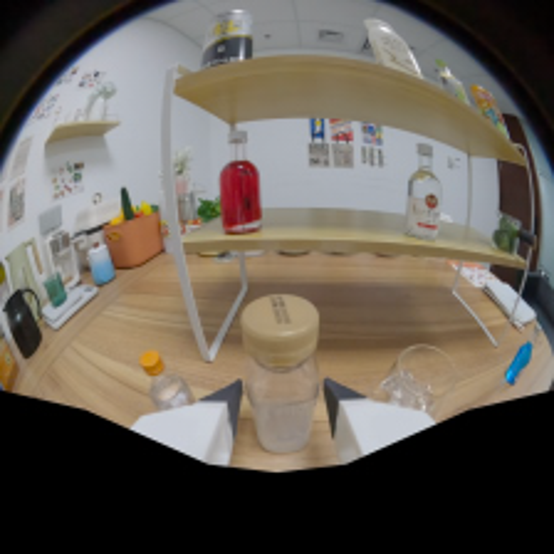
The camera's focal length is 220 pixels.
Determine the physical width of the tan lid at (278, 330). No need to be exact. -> It's about 3 centimeters across.
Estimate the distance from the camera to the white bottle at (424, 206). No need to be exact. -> The white bottle at (424, 206) sits about 16 centimeters away.
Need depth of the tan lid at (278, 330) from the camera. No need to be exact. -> It's about 9 centimeters away.
